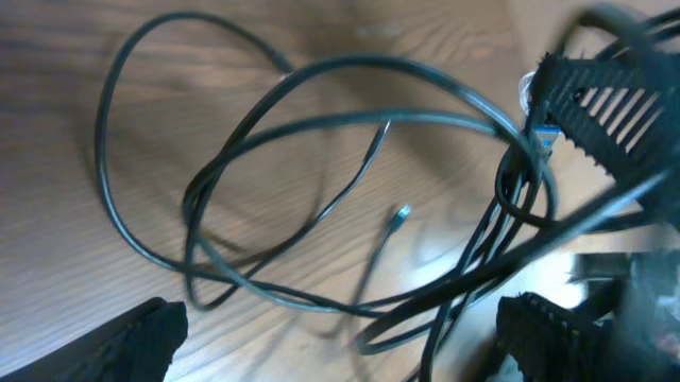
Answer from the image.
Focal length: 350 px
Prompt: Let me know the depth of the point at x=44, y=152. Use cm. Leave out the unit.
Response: 18.3

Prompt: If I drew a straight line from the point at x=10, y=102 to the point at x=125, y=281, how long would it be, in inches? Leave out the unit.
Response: 4.4

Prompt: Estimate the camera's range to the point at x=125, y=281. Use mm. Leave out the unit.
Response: 200

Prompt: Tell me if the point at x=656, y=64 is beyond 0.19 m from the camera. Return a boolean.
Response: False

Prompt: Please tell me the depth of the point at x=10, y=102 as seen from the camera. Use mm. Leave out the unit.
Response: 177

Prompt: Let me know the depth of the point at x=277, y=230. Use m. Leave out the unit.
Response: 0.274

